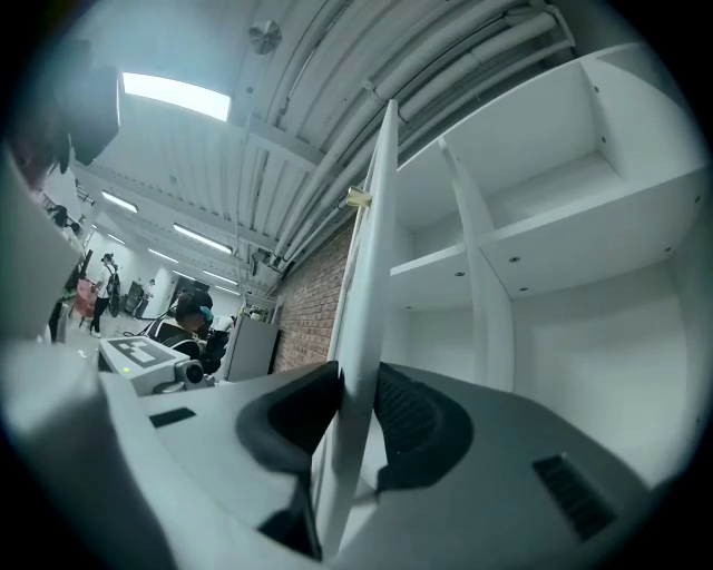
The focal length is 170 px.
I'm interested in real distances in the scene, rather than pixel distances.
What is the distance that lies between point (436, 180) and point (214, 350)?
3.349m

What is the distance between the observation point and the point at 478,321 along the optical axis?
13.6cm

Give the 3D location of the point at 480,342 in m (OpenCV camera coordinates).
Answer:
(0.113, 0.055, 0.128)

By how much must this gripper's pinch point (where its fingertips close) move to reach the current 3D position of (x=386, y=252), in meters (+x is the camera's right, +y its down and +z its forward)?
(0.027, -0.073, 0.004)

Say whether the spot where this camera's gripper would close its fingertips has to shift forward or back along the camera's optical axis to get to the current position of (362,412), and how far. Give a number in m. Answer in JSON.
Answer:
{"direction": "back", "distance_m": 0.018}

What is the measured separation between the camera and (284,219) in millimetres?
2217

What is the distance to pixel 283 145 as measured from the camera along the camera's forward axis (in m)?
1.024

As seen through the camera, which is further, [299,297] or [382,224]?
[299,297]

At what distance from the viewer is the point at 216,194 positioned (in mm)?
1767

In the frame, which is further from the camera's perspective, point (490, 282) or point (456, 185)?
point (456, 185)

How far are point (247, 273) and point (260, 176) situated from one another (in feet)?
11.237

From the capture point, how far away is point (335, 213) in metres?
1.401

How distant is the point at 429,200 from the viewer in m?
0.457

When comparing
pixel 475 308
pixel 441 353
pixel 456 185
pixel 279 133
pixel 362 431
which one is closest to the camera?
pixel 362 431

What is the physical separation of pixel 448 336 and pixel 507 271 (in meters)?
0.229

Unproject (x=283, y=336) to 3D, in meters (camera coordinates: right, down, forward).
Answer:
(-0.910, 0.687, 1.971)

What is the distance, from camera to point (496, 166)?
0.965 ft

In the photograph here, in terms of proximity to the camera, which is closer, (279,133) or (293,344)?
(279,133)

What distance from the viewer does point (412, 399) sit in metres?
0.069

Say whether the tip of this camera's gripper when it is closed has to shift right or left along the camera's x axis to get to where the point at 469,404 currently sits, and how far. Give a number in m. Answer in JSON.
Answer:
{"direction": "right", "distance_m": 0.052}

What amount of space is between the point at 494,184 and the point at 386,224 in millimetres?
471

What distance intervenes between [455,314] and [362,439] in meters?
0.374

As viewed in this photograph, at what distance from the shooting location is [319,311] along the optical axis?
1279 millimetres

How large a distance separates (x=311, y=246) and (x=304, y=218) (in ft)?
2.270

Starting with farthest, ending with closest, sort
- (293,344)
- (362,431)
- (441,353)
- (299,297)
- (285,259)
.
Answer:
(285,259) > (299,297) > (293,344) > (441,353) > (362,431)

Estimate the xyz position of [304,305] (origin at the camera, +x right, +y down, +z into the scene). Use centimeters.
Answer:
(-51.2, 23.4, 163.6)

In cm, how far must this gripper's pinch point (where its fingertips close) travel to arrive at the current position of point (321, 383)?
2.4
